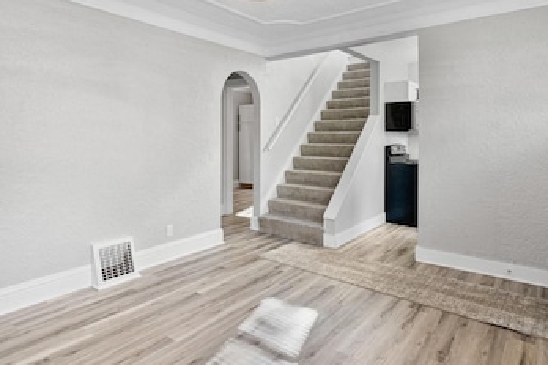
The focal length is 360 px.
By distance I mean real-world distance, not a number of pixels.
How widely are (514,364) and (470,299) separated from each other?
34.4 inches

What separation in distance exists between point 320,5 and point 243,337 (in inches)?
121

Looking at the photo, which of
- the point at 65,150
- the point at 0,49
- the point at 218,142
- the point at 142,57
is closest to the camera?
the point at 0,49

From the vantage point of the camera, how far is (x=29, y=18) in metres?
2.41

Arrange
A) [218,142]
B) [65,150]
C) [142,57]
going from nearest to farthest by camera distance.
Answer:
[65,150] → [142,57] → [218,142]

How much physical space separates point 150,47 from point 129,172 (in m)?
1.26

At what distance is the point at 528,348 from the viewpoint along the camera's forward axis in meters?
2.69

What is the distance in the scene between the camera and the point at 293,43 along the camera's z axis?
4698mm

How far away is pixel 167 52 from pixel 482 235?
3556mm

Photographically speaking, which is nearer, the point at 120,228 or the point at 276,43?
the point at 120,228

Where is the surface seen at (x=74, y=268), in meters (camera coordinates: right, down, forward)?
(-1.73, 0.73, 2.95)

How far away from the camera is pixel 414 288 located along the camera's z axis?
352 centimetres

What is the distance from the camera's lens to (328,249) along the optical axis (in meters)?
4.55

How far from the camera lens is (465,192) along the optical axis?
13.1 ft

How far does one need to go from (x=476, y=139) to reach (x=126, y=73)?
340 centimetres

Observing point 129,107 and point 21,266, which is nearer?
point 21,266

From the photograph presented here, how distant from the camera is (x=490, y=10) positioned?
3.67 meters

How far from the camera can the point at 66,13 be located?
8.65ft

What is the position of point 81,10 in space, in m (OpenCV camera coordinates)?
(-1.65, -1.48, 2.73)

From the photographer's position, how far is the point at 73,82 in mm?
2751

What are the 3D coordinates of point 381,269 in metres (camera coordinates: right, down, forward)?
(0.99, 0.82, 3.95)

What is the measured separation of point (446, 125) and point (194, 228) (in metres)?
2.86

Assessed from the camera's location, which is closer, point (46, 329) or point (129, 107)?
point (46, 329)
